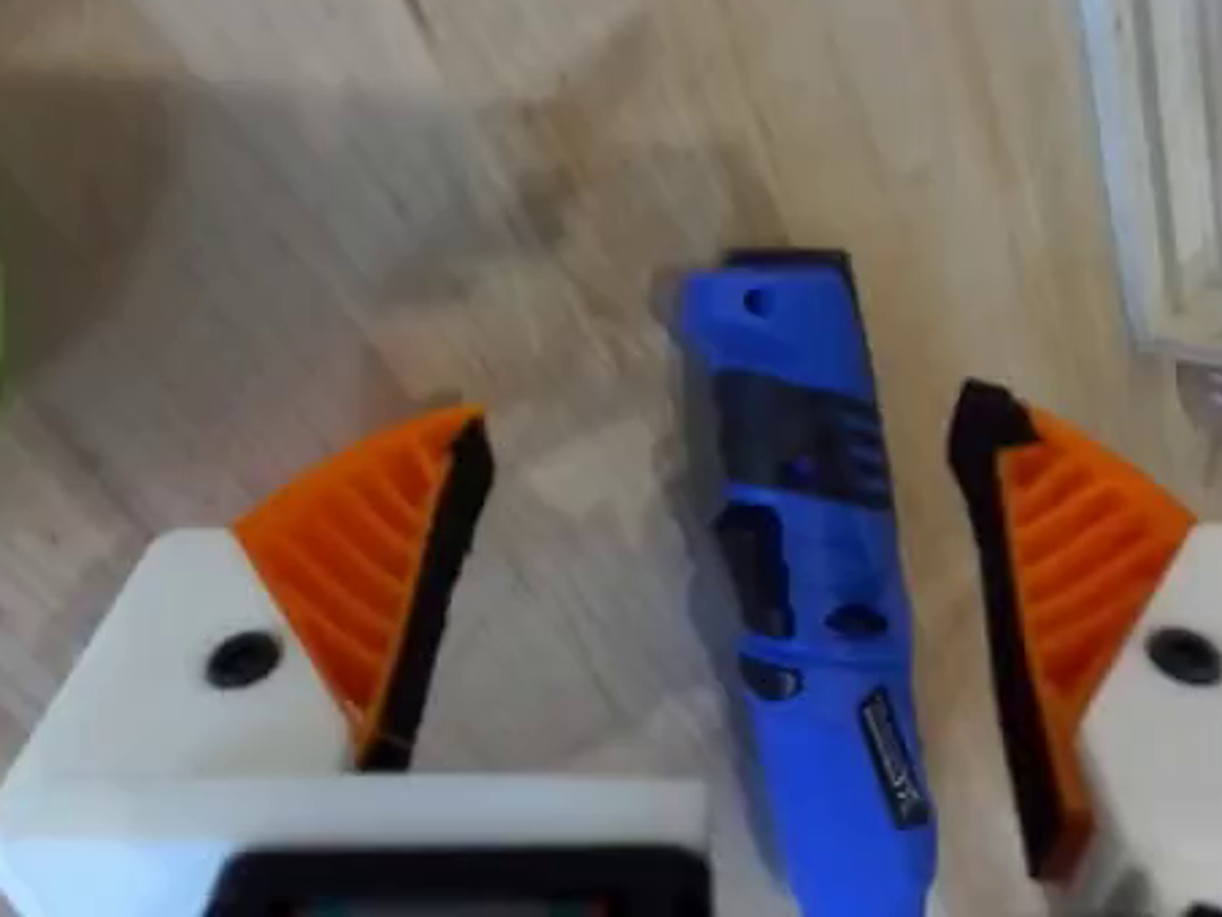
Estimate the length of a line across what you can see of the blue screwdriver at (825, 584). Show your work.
True size ≈ 4.0 cm
Opposite edges: (734, 598), (900, 574)
Apparent size = sqrt((900 - 734)^2 + (598 - 574)^2) = 168 px
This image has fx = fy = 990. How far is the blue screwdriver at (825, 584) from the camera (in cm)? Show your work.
Distance from the camera = focal length * true size / apparent size = 990 * 4.0 / 168 = 23.6 cm
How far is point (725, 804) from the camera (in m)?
0.293
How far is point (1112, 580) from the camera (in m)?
0.133
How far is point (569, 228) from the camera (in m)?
0.228
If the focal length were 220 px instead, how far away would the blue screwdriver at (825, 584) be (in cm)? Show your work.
Distance from the camera = focal length * true size / apparent size = 220 * 4.0 / 168 = 5.2 cm
